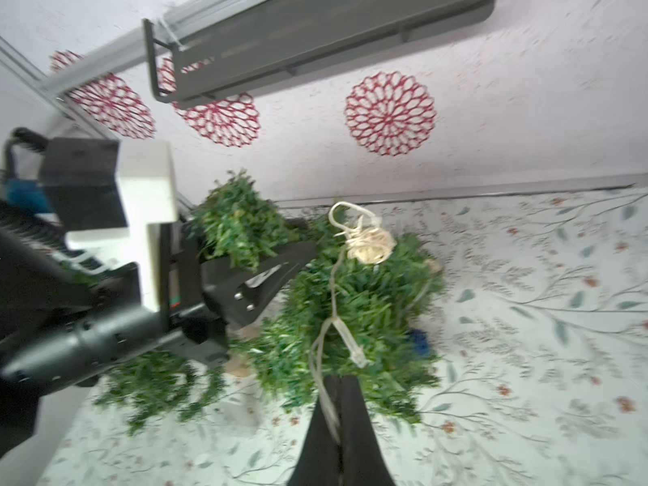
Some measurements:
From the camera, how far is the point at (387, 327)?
20.7 cm

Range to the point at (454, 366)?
40.7 cm

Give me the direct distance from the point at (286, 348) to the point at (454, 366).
30.1 cm

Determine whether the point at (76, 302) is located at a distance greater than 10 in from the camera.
No

